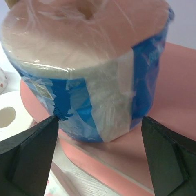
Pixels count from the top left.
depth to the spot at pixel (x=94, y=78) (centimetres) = 9.5
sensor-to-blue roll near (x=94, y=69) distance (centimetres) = 9.1
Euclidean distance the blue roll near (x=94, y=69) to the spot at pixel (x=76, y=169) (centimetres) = 30.3
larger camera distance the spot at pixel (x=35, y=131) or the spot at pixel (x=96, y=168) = spot at pixel (x=96, y=168)
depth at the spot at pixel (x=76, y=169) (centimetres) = 34.9
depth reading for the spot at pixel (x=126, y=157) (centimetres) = 15.7
